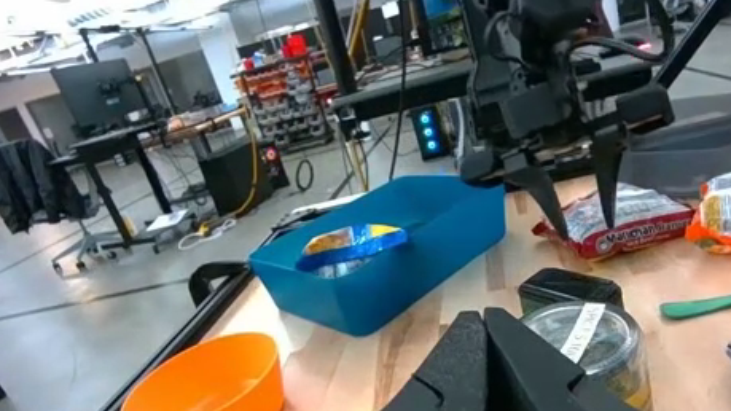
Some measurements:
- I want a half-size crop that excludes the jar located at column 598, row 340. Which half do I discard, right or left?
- Right.
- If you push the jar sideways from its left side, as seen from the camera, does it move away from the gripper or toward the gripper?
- Away from the gripper.
